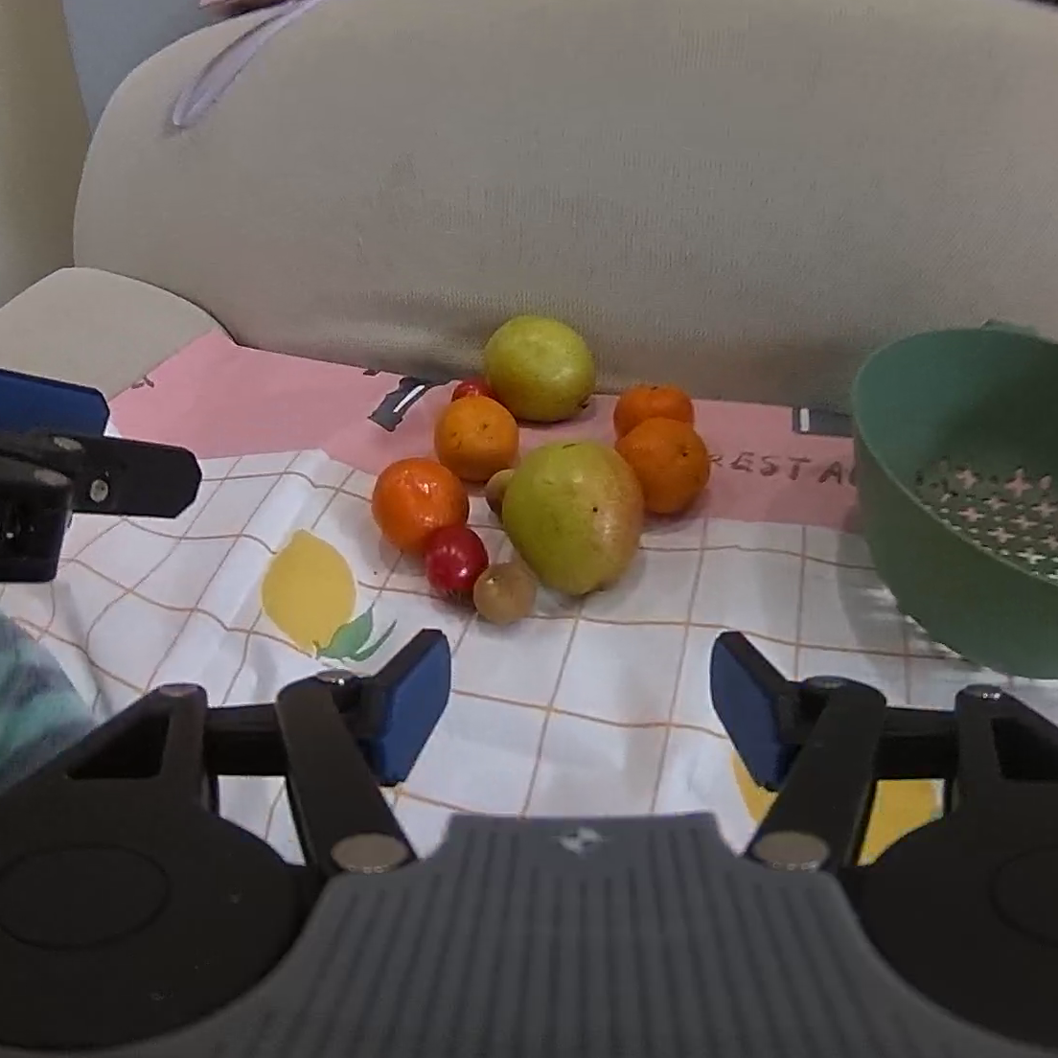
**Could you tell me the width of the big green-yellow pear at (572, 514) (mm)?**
64 mm

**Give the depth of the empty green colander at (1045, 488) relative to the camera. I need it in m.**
0.348 m

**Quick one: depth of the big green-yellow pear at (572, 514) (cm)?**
30.8 cm

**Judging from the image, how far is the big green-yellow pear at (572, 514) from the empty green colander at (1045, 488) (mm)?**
272 mm

